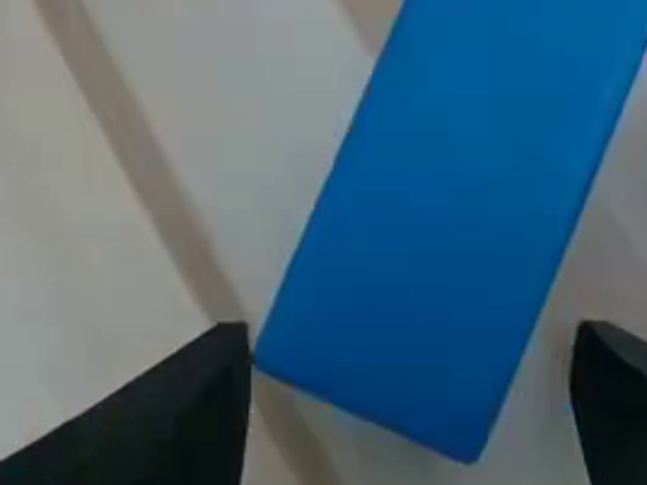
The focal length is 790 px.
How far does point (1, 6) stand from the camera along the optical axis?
14.0 cm

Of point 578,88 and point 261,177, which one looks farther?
point 261,177

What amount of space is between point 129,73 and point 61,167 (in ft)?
0.066

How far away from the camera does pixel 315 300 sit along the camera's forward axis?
11.0 cm

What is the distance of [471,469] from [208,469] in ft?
0.174

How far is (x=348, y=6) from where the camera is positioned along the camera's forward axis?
0.428 feet

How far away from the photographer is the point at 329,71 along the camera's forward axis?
13.0 centimetres

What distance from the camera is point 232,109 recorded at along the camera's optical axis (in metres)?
0.132

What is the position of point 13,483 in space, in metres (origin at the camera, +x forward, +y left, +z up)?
(0.063, 0.025, -0.019)

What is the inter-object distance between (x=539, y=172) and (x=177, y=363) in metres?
0.054

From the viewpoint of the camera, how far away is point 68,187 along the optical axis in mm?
136

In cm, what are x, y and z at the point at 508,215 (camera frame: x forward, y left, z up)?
(10.6, -2.5, 0.4)

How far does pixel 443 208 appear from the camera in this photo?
0.352ft

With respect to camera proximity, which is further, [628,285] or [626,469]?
[628,285]

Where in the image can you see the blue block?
(467,184)

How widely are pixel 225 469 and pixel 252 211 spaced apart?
51 millimetres

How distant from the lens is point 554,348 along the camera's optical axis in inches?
4.76
